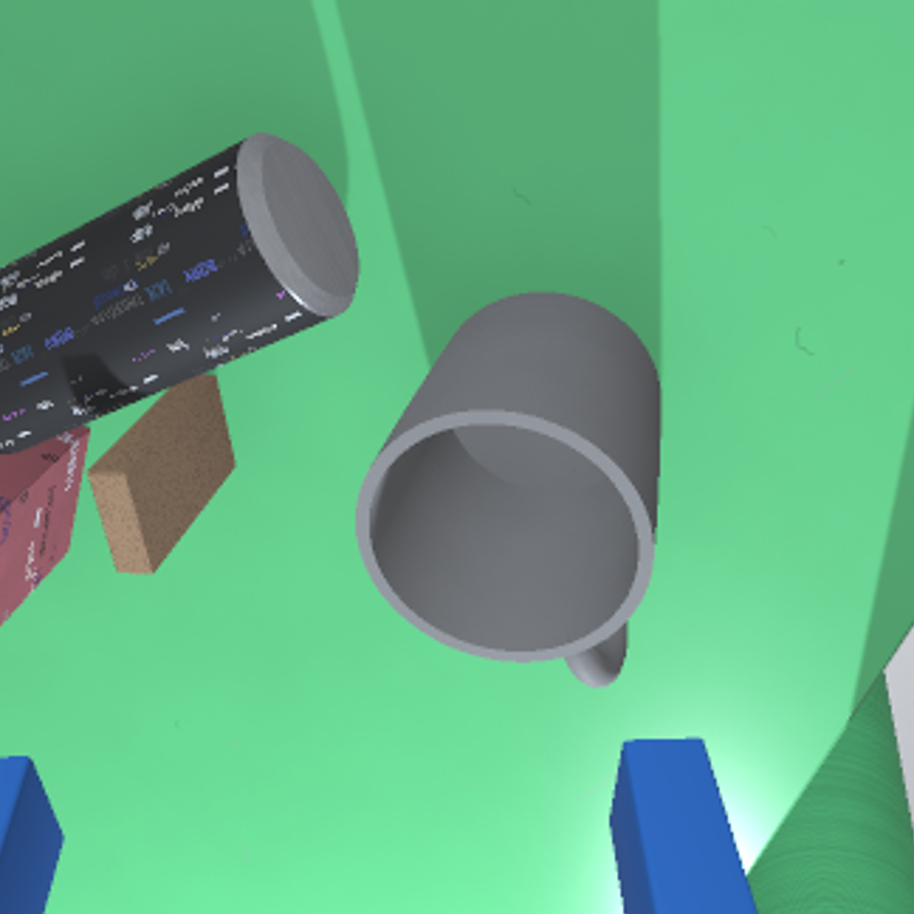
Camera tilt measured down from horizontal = 57 deg
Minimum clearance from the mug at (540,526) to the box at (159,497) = 2.9 in
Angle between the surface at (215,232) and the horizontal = 24 deg
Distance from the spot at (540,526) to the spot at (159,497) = 4.6 in
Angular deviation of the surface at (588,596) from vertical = 1 deg
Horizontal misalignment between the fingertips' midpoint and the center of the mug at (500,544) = 2.6 in
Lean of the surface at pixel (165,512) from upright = 0 deg
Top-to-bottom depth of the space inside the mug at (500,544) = 3.1 in
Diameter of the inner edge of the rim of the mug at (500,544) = 2.7 in
